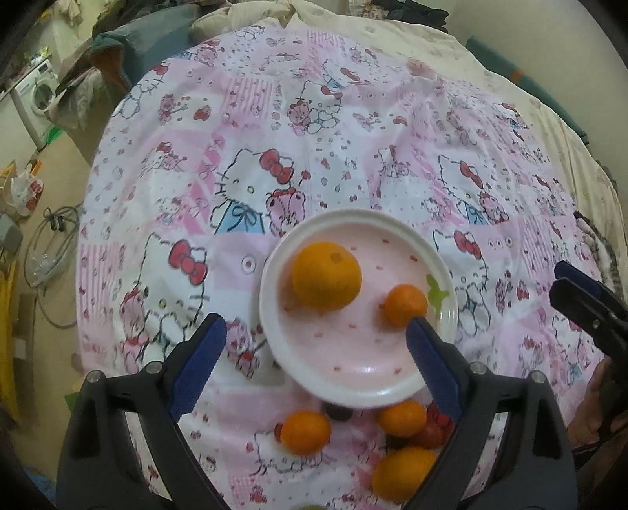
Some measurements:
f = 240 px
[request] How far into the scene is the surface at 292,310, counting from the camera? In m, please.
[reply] 0.217
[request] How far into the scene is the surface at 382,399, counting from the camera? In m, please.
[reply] 0.170
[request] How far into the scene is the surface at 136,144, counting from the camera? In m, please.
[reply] 0.244
